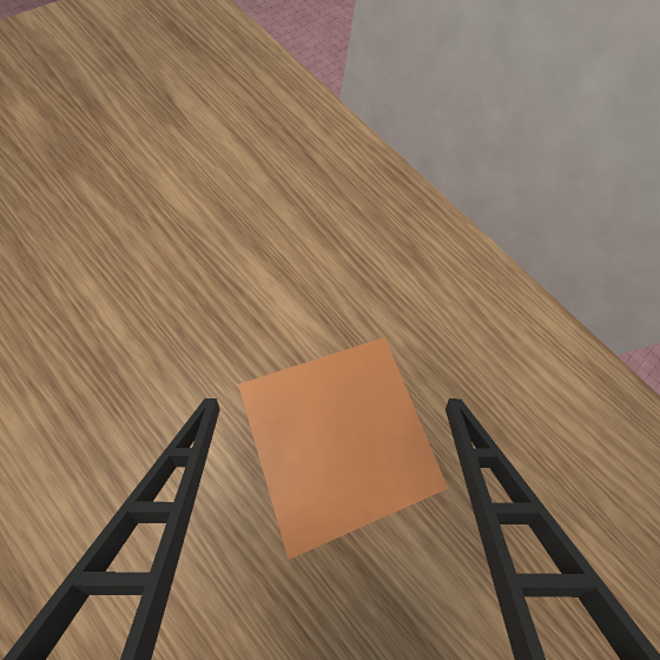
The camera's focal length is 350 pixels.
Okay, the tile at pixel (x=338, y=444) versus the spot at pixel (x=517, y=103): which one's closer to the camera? the tile at pixel (x=338, y=444)
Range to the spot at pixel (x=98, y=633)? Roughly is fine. about 0.19 m
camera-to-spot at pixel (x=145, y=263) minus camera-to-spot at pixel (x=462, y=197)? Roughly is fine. about -0.41 m
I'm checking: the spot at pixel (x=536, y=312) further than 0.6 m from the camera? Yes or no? no
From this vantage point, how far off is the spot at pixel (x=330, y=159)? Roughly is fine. about 0.31 m
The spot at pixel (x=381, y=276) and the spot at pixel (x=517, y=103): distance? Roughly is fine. about 0.42 m
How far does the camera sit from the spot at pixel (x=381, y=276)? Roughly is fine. about 0.28 m
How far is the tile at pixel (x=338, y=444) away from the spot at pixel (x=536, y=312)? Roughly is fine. about 0.20 m
